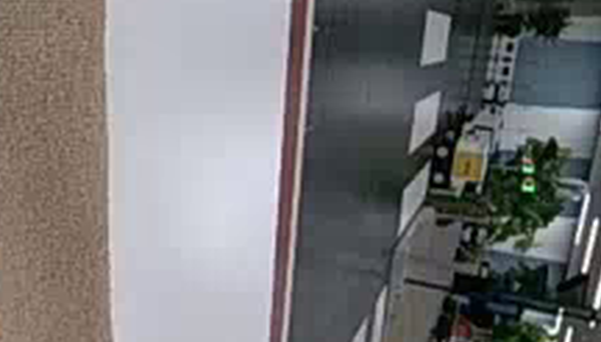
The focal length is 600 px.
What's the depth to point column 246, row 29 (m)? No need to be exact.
0.47 meters
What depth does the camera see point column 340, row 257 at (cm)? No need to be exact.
452 centimeters
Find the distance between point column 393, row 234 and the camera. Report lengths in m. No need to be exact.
6.52 meters
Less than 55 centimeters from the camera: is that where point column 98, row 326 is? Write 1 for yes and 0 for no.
1
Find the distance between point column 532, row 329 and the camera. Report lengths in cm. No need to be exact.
1224 centimeters
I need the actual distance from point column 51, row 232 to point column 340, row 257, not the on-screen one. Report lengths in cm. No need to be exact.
429 centimeters
